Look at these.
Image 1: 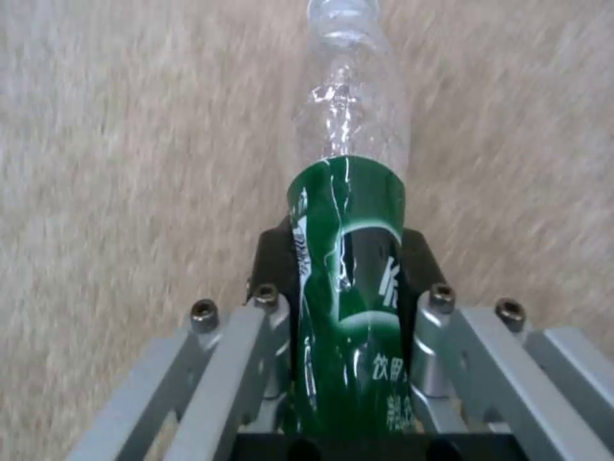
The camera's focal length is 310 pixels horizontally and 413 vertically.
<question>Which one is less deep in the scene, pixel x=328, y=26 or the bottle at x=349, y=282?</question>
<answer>The bottle at x=349, y=282 is nearer.</answer>
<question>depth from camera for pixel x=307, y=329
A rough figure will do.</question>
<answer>Its depth is about 9 centimetres.</answer>
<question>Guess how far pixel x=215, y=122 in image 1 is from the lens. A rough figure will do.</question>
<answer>I'd estimate 19 centimetres.</answer>
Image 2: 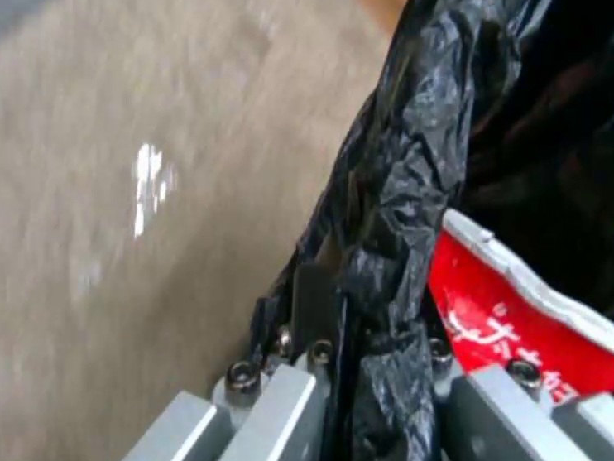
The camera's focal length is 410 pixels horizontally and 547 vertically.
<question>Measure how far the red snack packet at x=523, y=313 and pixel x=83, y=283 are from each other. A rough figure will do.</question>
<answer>I'd say 33 centimetres.</answer>
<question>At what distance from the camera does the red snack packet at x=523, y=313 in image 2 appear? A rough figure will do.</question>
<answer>Its depth is about 22 centimetres.</answer>
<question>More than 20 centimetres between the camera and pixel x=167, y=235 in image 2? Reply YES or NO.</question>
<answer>YES</answer>
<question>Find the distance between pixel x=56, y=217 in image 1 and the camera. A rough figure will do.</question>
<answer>I'd say 18 centimetres.</answer>
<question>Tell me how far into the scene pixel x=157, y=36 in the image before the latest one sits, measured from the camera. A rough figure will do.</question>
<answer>Somewhere near 20 centimetres.</answer>
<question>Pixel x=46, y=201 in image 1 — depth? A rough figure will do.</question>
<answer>Maybe 18 centimetres.</answer>
